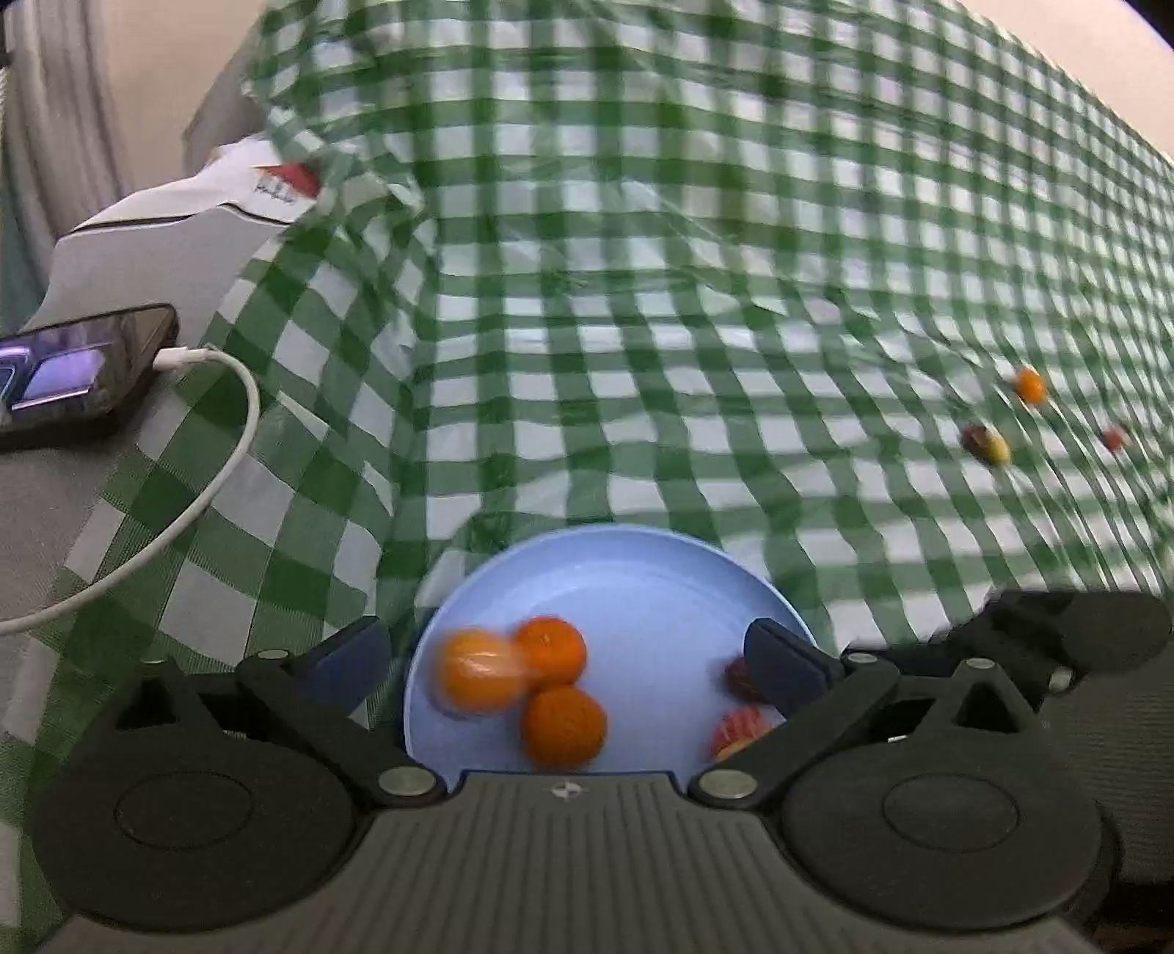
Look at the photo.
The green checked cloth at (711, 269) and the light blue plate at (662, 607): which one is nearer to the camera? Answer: The light blue plate.
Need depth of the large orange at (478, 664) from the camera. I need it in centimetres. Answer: 22.6 centimetres.
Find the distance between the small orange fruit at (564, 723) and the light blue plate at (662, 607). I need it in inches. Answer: 3.5 inches.
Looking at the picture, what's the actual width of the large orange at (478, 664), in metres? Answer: 0.040 metres.
